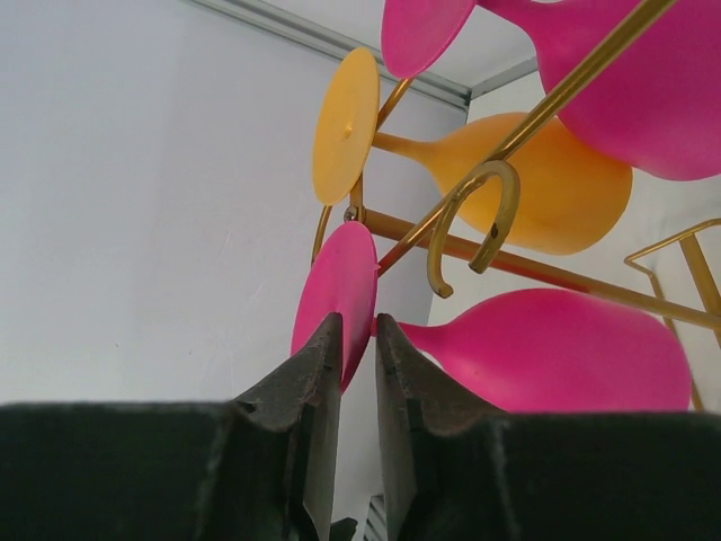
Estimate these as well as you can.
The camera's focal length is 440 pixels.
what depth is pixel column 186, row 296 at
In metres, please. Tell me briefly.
0.632 metres from the camera.
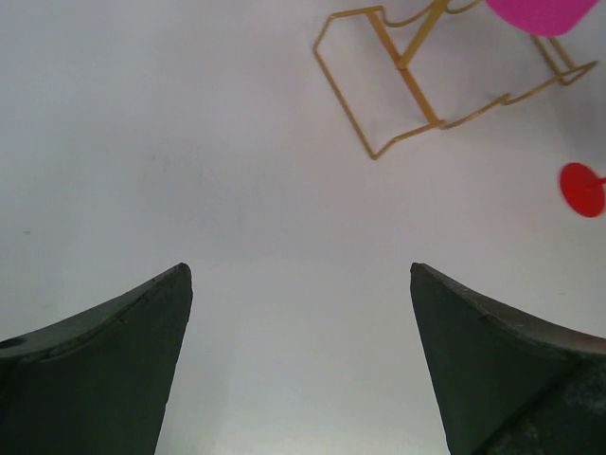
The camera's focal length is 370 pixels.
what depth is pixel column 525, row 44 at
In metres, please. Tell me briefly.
0.518 metres from the camera.
